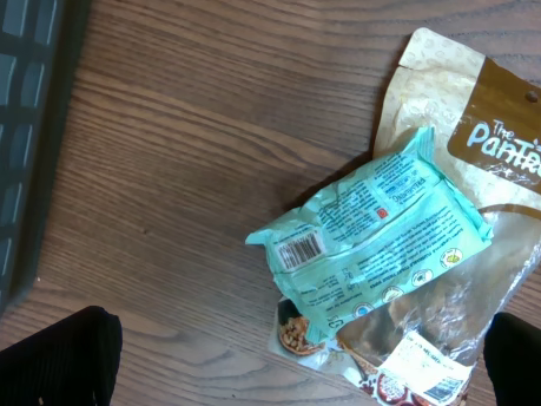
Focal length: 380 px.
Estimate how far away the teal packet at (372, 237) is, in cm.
21.7
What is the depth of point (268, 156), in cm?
26.0
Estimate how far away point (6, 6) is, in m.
0.181
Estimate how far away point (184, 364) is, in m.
0.289
